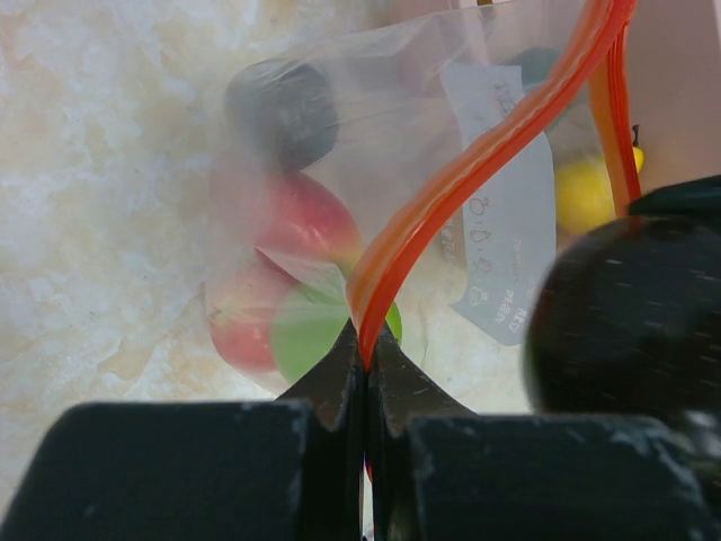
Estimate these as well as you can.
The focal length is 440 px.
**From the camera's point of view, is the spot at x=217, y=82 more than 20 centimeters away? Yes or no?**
yes

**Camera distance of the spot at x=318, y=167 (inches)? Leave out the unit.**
14.6

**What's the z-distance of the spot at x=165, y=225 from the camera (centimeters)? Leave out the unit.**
34.0

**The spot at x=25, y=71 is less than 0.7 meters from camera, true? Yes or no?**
yes

